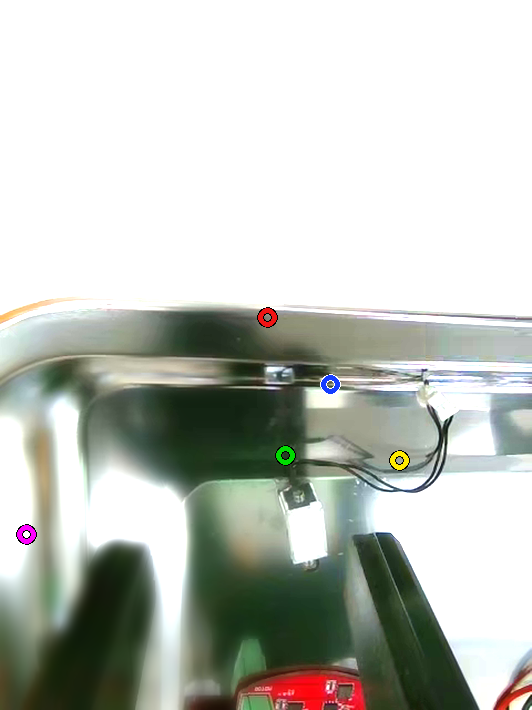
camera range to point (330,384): 0.13 m
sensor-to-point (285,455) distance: 0.13 m
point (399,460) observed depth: 0.14 m
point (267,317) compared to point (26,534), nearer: point (267,317)
